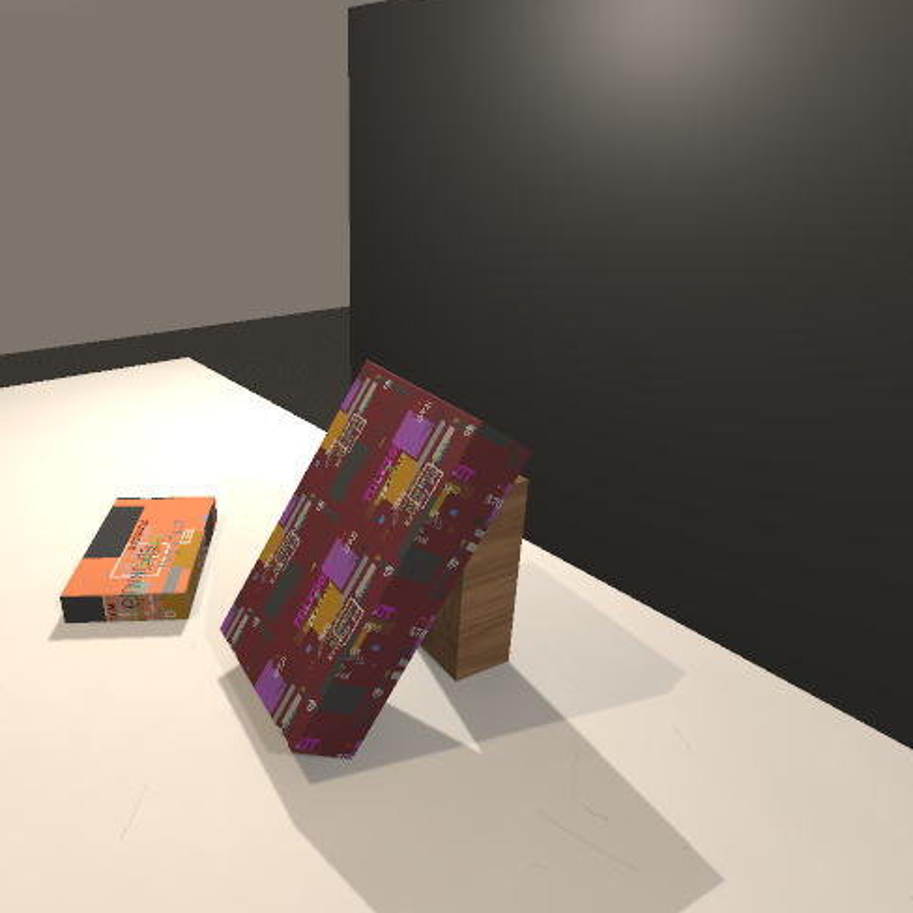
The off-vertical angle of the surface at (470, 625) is 0°.
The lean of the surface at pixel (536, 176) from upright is 0°.
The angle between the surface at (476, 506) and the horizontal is 90°.
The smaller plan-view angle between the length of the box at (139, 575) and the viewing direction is 10°.
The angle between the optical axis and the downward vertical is 67°.
